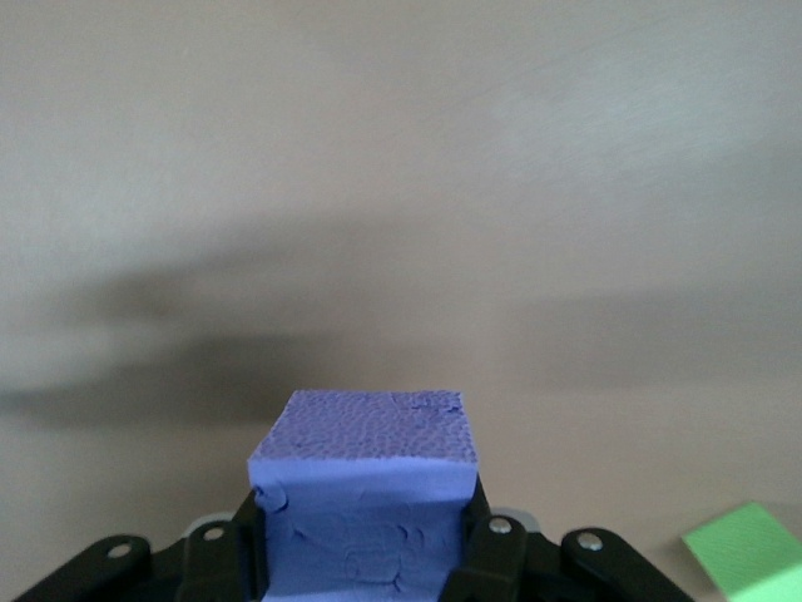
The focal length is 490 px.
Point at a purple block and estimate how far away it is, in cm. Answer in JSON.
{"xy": [364, 477], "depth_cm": 12.3}
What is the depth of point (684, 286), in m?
0.325
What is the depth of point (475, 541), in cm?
10.9
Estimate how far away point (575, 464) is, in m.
0.360
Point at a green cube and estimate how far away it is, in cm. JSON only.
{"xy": [747, 552], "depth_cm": 33.2}
